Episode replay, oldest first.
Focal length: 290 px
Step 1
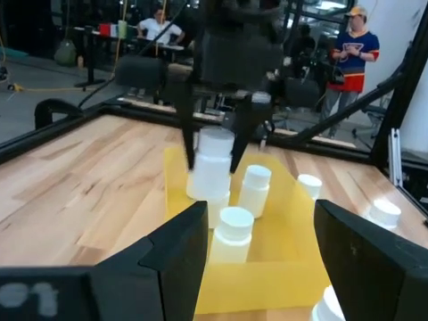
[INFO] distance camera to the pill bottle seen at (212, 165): 28.7 centimetres
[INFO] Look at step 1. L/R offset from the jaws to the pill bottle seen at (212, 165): 3.6 centimetres to the left
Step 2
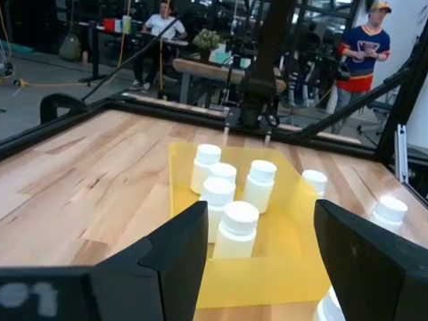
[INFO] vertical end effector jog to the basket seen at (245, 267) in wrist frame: 11.0 centimetres down
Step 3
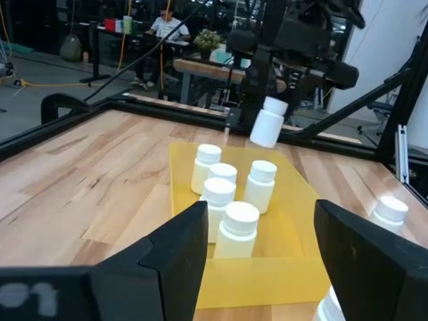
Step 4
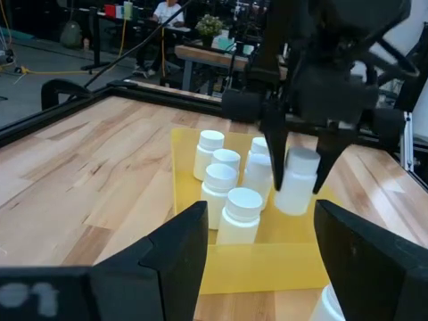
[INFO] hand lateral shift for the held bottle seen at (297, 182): 5.3 centimetres to the right
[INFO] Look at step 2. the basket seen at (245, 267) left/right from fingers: 0.4 centimetres to the left
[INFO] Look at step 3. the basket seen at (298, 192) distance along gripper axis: 27.5 centimetres
